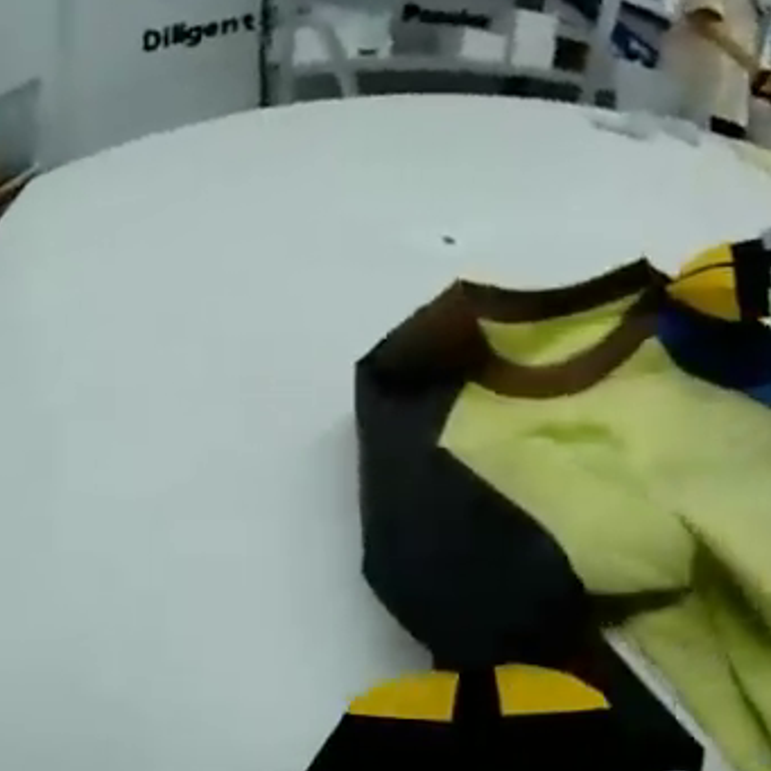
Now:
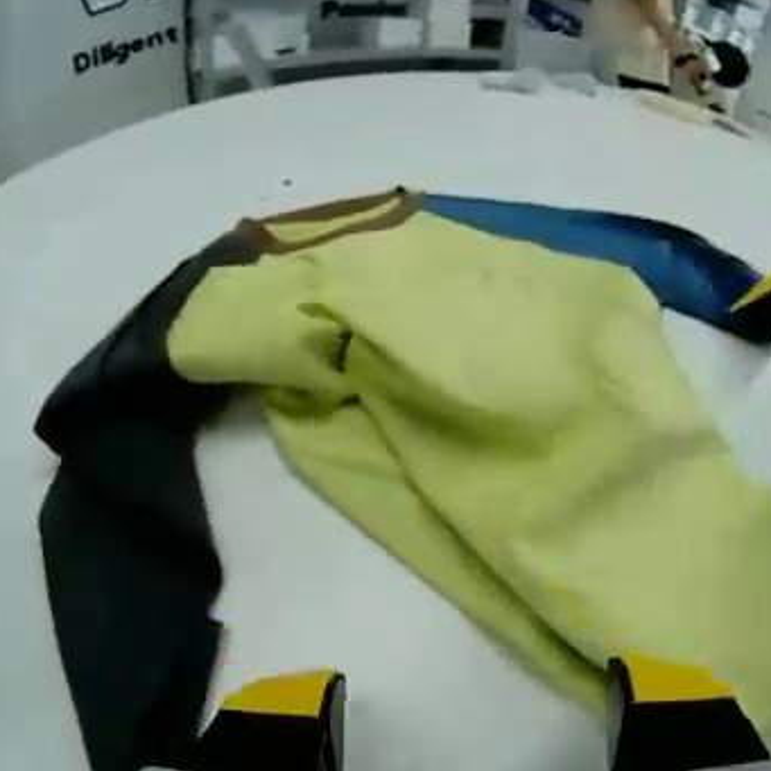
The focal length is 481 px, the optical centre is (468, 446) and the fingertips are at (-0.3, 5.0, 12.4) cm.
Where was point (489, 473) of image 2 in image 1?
out of view
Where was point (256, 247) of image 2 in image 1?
[472, 358]
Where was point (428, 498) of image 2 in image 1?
[743, 687]
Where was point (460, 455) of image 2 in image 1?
[766, 650]
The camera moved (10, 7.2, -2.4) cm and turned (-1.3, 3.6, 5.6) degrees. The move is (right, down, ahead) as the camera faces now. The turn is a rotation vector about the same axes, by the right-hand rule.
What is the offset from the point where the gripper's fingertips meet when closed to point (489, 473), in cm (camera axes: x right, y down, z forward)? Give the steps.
Same point in image 1: out of view, so can't triangulate
Estimated depth ~ 17.9 cm
Right of the camera = (x - centre x) * depth / focal length = (489 - 468) * 17.9 / 481 = 0.8 cm
Down from the camera = (y - centre y) * depth / focal length = (473 - 446) * 17.9 / 481 = 1.0 cm
Offset = (right, down, depth) - fingertips = (0.8, 1.0, 17.9) - (-0.3, 5.0, 12.4) = (1.1, -4.0, 5.5) cm
Between the fingers? no
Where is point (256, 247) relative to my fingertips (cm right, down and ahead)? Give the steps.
Same point in image 1: (472, 358)
Lens distortion: too large to triangulate
Estimated depth ~ 26.0 cm
Right of the camera ~ -13.2 cm
Down from the camera ~ -12.4 cm
Offset = (right, down, depth) - fingertips = (-13.2, -12.4, 26.0) - (-0.3, 5.0, 12.4) = (-12.9, -17.4, 13.6) cm
Between the fingers? no
